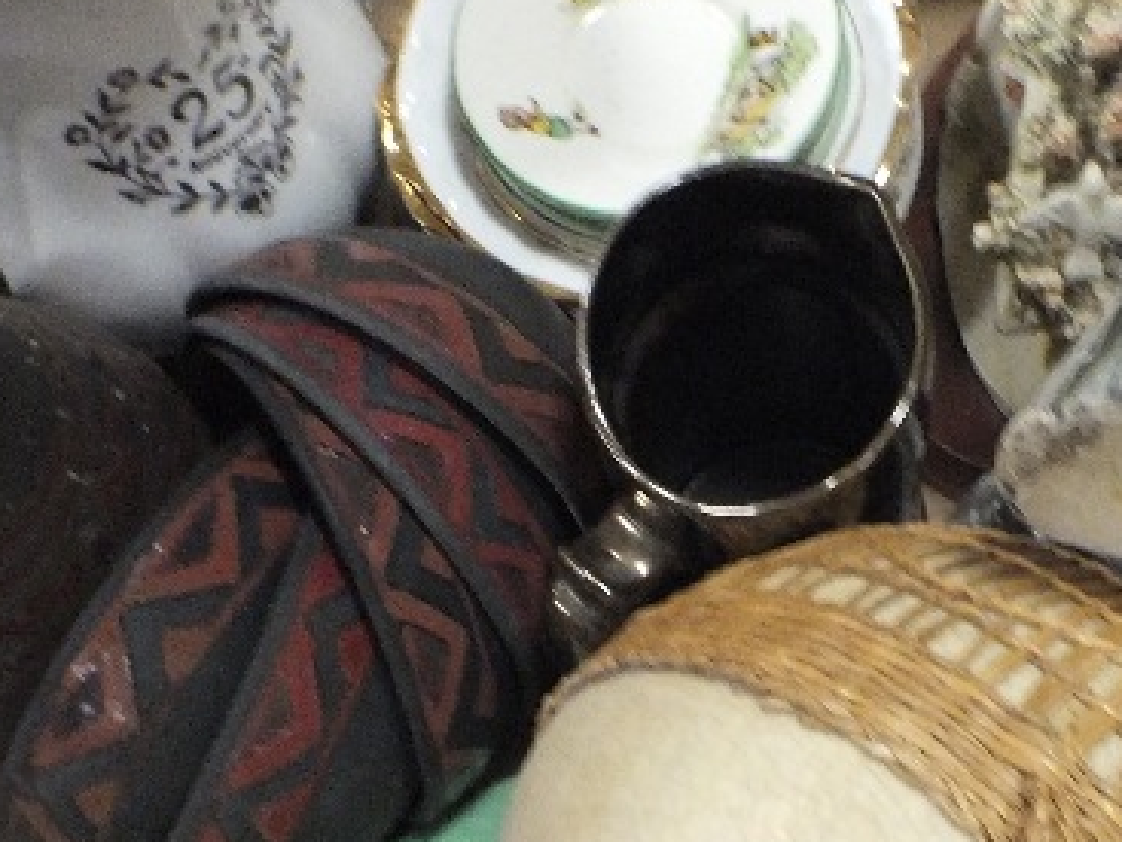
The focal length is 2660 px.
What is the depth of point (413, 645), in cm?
69.4
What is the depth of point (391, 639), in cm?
69.0
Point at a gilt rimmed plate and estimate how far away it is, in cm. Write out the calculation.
Position in the image: (468, 172)
Edge pixels: (382, 123), (907, 1)
Size in the image = sqrt((907 - 382)^2 + (123 - 1)^2) = 539 px
Actual size: about 16.6 cm
Distance = focal length * actual size / size in the image = 2660 * 16.6 / 539 = 81.9 cm
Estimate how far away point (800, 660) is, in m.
0.604
